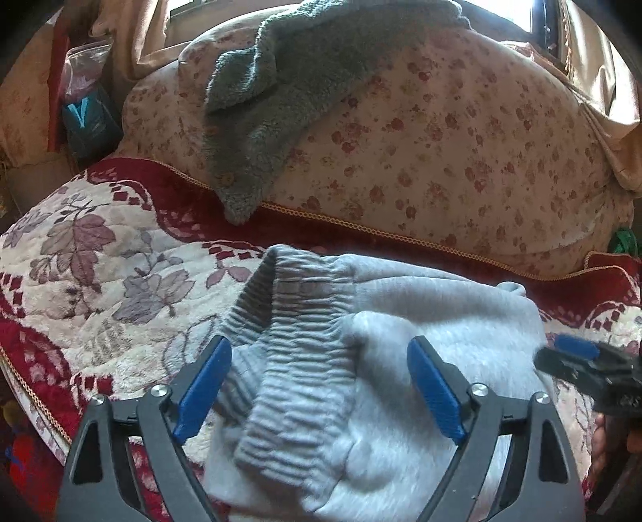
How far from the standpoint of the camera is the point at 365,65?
1.075 ft

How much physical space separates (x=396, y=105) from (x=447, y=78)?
13.3cm

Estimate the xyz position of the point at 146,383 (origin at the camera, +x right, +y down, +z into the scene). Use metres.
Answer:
(-0.174, 0.113, 0.185)

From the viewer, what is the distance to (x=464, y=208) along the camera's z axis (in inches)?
14.97

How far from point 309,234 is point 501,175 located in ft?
1.31

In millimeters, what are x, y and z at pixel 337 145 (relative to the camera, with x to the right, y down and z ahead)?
(33, -224, 399)

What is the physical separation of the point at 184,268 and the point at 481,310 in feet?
1.24

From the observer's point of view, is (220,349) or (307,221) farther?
(307,221)

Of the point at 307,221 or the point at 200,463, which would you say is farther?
the point at 307,221

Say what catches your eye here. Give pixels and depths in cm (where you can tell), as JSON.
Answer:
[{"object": "blue bag", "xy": [88, 121]}, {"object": "dark grey fleece throw", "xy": [281, 88], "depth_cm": 35.3}, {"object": "big floral cushion", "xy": [462, 153], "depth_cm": 36.2}, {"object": "folded light grey pants", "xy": [433, 321]}]

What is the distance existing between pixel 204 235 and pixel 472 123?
553 millimetres

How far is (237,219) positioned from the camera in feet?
1.35

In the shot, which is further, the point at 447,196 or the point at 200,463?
the point at 447,196

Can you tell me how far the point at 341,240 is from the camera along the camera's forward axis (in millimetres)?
416

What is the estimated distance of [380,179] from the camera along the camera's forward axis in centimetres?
39.5

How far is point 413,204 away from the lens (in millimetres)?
394

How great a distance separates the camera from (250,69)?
12.86 inches

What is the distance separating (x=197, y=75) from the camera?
38.7 centimetres
